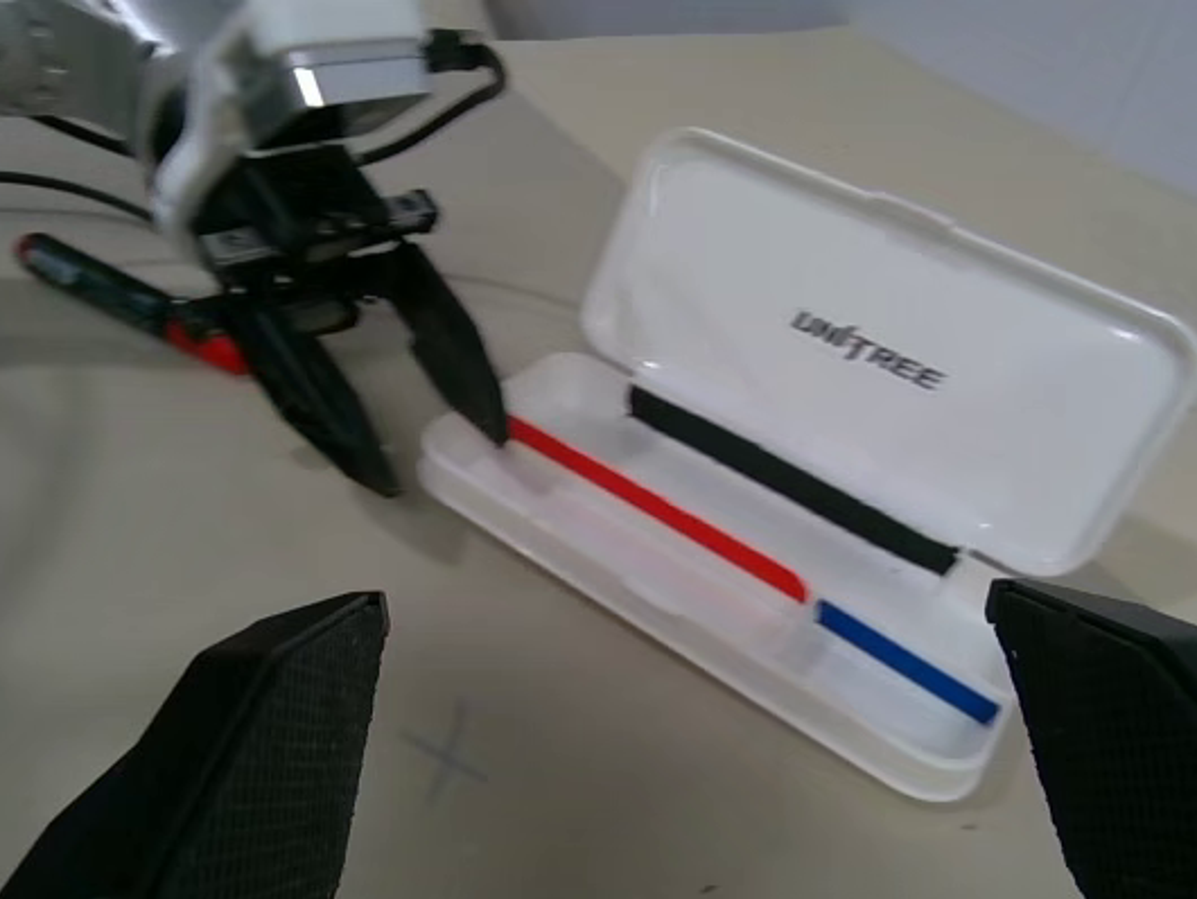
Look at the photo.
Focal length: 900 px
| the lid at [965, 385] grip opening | 3.6 inches. |
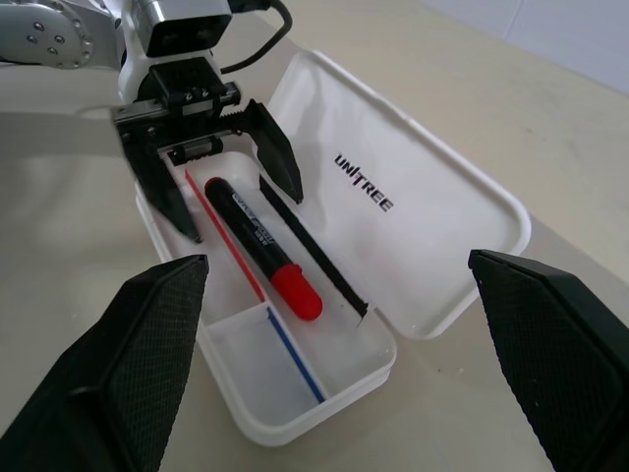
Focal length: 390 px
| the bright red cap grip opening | 0.6 inches. |
